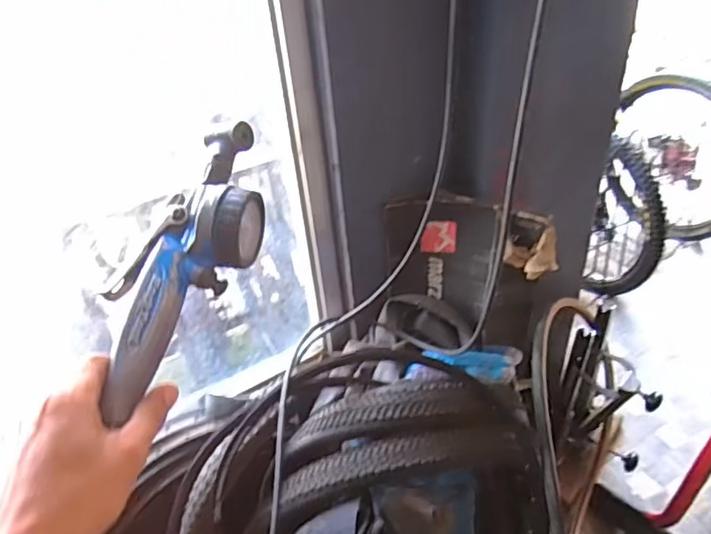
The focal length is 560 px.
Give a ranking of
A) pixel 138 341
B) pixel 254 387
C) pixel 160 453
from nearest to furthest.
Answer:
pixel 138 341 → pixel 160 453 → pixel 254 387

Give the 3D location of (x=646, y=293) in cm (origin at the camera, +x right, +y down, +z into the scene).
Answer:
(117.8, 10.6, 228.0)

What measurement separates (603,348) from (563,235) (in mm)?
356

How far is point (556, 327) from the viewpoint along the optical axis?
148.9cm

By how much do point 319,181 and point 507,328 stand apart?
508mm

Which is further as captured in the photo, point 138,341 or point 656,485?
point 656,485

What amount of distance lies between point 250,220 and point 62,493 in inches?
8.54

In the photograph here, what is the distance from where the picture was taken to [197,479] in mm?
1023

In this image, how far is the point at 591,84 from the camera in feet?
3.742

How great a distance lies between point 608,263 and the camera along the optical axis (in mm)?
2100

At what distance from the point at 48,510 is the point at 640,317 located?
2.381 meters

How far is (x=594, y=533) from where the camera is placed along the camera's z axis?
1.407m

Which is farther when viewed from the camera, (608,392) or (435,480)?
(608,392)

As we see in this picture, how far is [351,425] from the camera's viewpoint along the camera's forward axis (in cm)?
102.4

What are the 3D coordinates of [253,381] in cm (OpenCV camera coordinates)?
(-21.5, 24.3, 119.2)

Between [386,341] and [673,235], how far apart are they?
167.0 centimetres

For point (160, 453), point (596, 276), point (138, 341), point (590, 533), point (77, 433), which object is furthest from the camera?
point (596, 276)

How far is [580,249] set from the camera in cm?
138.0

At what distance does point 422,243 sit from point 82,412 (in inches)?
34.63

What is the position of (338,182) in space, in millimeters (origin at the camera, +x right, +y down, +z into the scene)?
(-31, -155, 1038)

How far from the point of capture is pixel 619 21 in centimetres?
106.1

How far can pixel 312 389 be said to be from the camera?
1171 millimetres

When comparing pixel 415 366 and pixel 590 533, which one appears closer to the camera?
pixel 415 366
